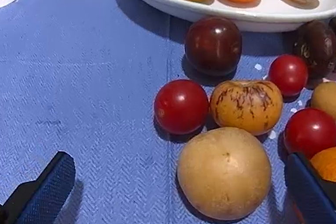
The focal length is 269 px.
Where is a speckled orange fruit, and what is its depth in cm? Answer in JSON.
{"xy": [247, 106], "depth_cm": 13.1}
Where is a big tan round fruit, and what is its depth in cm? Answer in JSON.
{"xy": [224, 173], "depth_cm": 10.7}
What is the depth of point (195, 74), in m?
0.189
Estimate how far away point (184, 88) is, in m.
0.144
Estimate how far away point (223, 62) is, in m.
0.167
